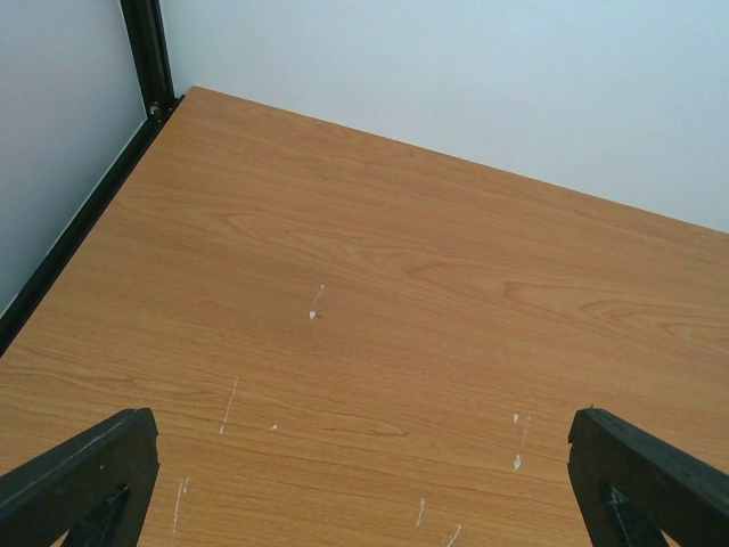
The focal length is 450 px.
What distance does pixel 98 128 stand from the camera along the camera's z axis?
0.488 m

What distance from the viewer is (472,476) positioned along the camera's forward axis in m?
0.362

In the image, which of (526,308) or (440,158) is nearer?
(526,308)

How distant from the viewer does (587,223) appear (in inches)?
22.57

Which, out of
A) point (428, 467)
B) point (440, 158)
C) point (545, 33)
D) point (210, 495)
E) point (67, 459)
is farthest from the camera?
point (440, 158)

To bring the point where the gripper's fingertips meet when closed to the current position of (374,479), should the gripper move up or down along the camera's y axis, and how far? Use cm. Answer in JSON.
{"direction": "down", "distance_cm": 12.4}

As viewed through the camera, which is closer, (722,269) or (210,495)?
(210,495)

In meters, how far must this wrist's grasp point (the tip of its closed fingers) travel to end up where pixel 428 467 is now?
0.295

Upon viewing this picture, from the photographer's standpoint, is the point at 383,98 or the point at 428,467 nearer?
the point at 428,467

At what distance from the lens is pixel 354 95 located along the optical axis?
54.9 centimetres

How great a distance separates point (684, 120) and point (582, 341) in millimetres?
285

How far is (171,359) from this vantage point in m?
0.366

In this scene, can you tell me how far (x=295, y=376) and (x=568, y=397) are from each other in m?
0.259

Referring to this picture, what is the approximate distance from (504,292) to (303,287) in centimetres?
21.5

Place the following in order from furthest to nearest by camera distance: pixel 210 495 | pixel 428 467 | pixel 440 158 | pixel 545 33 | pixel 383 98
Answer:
pixel 440 158, pixel 383 98, pixel 545 33, pixel 428 467, pixel 210 495

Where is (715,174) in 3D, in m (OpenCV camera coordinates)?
(0.448, -0.127, 0.555)

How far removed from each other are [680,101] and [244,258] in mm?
503

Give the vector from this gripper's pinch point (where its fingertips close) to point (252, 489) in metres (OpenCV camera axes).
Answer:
(-0.080, 0.122, 0.229)

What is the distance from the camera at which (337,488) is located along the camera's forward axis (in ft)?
1.104

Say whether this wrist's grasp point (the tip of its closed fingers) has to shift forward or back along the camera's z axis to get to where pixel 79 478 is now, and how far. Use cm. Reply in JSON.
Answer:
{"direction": "back", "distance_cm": 2.5}

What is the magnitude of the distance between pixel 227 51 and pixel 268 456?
1.502 ft

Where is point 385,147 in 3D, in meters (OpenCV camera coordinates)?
(0.033, -0.166, 0.578)

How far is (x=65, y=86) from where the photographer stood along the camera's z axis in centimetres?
41.9

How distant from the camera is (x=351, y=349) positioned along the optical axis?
404mm

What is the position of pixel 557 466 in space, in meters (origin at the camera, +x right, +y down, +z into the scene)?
(0.170, 0.165, 0.381)

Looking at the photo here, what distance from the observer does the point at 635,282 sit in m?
0.530

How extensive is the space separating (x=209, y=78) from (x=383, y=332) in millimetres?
398
